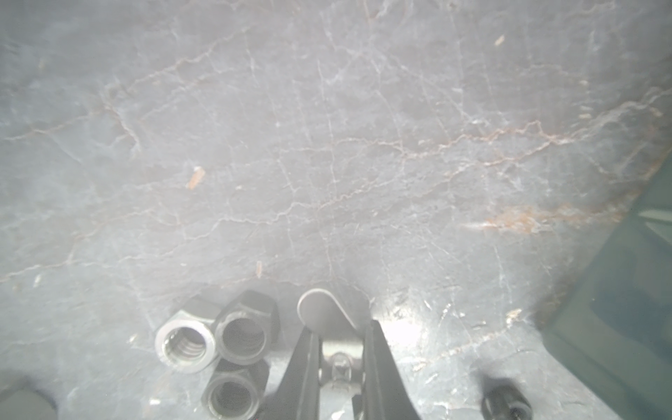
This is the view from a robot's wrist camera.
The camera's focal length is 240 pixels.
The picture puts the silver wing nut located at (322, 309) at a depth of 93 millimetres.
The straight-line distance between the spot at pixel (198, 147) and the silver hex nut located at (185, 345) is 70 millimetres.
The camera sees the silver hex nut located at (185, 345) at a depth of 90 millimetres.
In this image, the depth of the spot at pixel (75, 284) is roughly 87 millimetres.
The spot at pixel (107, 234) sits 85 millimetres from the camera.
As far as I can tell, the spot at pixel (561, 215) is 97 millimetres from the camera.
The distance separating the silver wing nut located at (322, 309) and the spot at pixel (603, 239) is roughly 123 millimetres.
